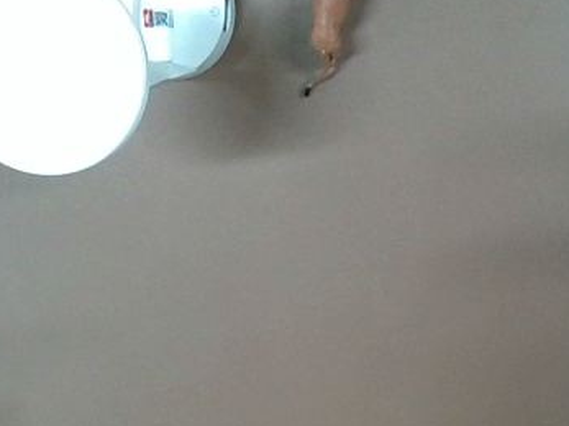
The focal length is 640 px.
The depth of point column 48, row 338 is 66.8 centimetres.
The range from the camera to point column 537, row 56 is 54.2 centimetres.
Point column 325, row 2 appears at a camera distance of 50.8 centimetres.
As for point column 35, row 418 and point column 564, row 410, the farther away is point column 35, row 418.
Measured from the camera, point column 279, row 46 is 57.6 centimetres away.
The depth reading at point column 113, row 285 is 64.5 centimetres.
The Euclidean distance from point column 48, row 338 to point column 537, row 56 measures 54.3 centimetres.
